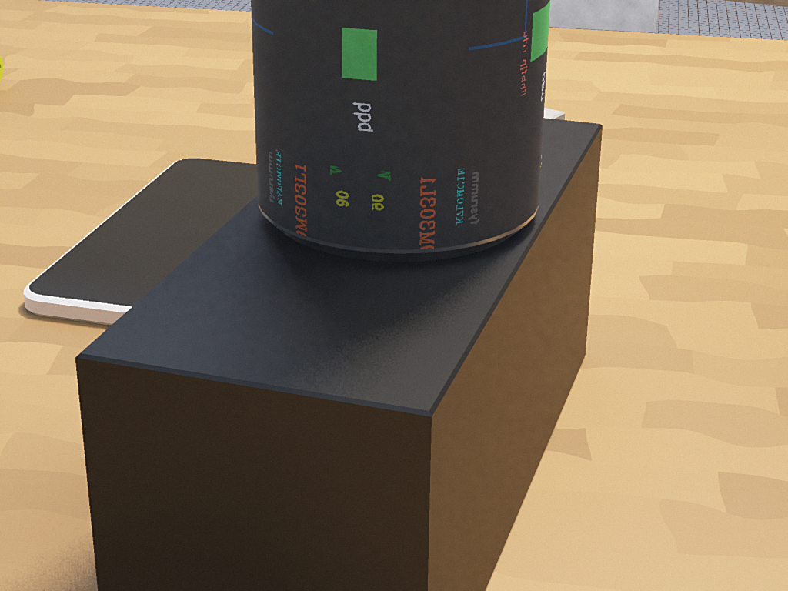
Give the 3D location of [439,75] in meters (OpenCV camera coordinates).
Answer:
(0.010, -0.050, 0.325)

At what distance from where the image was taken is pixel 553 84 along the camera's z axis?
2.524 ft

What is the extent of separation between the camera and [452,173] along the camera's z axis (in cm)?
33.6

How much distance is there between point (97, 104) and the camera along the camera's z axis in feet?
2.40

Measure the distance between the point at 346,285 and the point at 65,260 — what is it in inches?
8.85

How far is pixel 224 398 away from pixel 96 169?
36.9 cm

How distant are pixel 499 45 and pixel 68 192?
1.089ft

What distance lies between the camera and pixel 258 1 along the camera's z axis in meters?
0.34

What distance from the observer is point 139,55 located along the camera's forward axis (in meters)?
0.81

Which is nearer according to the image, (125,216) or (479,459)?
(479,459)

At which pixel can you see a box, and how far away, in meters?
[337, 403], 0.288 meters

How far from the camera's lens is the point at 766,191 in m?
0.63

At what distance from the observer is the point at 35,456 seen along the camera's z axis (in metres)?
0.42

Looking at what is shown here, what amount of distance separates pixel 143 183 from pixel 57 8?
331 millimetres

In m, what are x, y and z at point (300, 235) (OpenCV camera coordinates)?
(-0.023, -0.015, 0.351)

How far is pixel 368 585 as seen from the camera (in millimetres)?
304

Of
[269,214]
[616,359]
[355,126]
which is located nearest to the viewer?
[355,126]

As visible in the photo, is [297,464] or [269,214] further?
[269,214]
